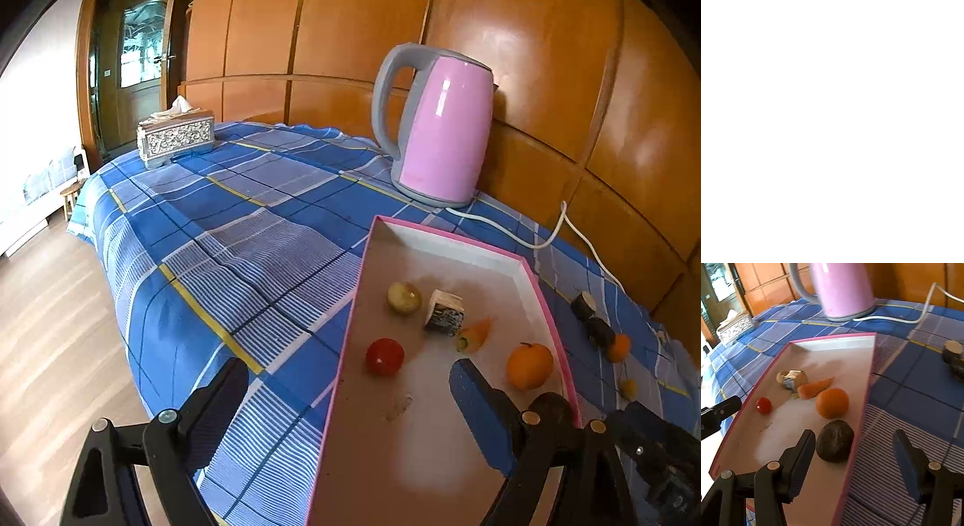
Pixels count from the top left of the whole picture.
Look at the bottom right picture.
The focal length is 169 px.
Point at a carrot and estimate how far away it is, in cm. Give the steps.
Location: (816, 388)
Edge pixels: (798, 393), (831, 385)
Apparent size = sqrt((831 - 798)^2 + (393 - 385)^2) = 34 px
Actual size ≈ 5.0 cm
Depth = focal length * actual size / apparent size = 169 * 5.0 / 34 = 24.9 cm
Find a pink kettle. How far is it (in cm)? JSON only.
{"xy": [839, 277], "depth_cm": 33.6}
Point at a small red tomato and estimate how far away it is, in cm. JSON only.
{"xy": [763, 405], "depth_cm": 22.8}
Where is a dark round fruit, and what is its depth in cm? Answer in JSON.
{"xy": [835, 444], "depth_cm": 15.8}
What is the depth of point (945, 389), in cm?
21.2
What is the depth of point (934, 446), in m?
0.162
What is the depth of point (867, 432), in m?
0.190
